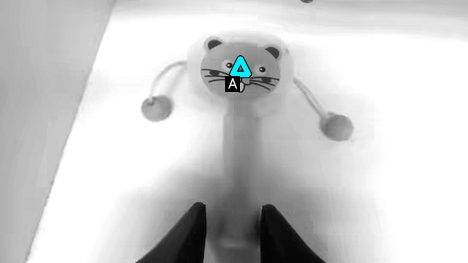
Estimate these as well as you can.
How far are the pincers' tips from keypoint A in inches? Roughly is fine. Approximately 2 inches
